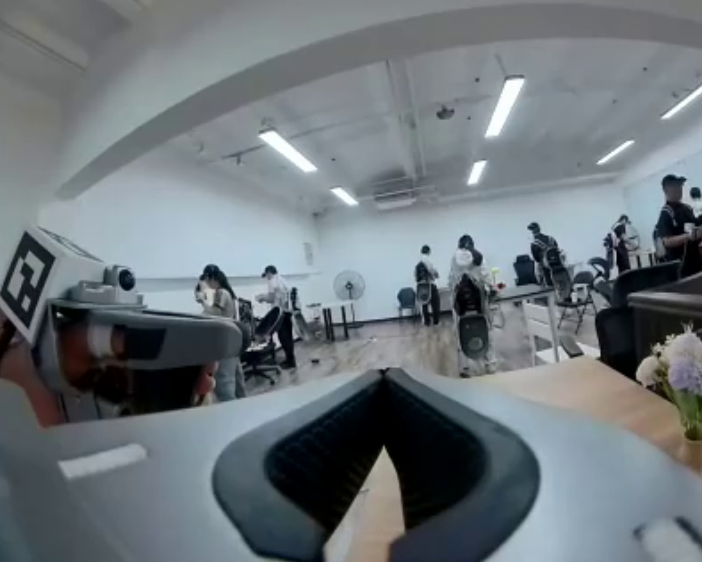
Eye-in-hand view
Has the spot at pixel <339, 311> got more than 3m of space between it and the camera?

yes

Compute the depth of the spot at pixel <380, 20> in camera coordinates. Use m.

0.73m

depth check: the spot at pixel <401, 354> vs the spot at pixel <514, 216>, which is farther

the spot at pixel <514, 216>

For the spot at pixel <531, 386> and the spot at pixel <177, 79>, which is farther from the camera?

the spot at pixel <177, 79>

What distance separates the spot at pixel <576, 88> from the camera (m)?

2.54m

